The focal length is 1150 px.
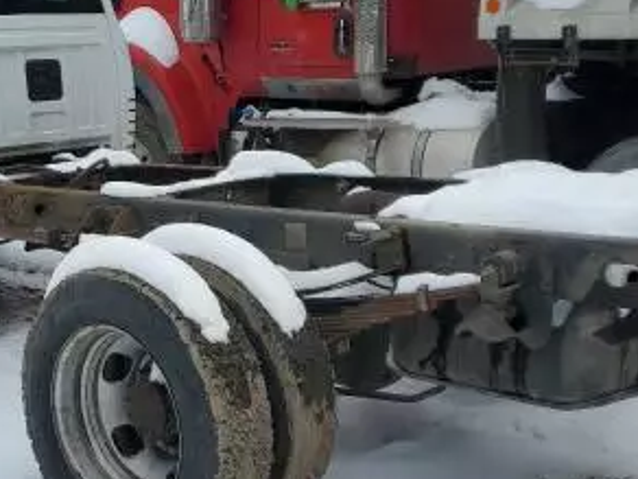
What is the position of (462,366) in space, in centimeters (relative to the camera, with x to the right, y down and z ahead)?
(39, 35, 327)

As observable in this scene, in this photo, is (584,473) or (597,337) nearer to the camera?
(597,337)

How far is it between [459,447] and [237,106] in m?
4.89

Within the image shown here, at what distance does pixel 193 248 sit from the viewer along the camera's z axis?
10.6 feet

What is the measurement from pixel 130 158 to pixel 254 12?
121 inches

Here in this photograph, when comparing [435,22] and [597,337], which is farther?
[435,22]

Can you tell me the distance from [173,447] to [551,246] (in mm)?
1176

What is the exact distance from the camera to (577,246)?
2.86 metres

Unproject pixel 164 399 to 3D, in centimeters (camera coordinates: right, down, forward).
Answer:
(-42, 44, 315)

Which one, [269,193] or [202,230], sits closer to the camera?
[202,230]

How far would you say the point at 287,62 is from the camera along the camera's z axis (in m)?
8.05

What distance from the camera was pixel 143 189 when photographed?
4119 mm

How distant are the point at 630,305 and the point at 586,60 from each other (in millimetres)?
3508

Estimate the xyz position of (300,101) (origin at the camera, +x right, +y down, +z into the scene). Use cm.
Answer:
(-14, -99, 833)

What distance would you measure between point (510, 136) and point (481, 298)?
12.1ft

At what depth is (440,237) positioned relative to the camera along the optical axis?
3128mm

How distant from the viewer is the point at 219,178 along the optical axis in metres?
4.43

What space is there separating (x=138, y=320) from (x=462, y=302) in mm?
853

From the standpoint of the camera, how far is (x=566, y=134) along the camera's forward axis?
681cm

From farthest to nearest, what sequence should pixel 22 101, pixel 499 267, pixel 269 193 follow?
pixel 22 101
pixel 269 193
pixel 499 267

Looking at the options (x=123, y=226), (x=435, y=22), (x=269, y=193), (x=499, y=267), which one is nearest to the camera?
(x=499, y=267)

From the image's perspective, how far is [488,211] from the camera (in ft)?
10.6

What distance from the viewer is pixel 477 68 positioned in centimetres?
806
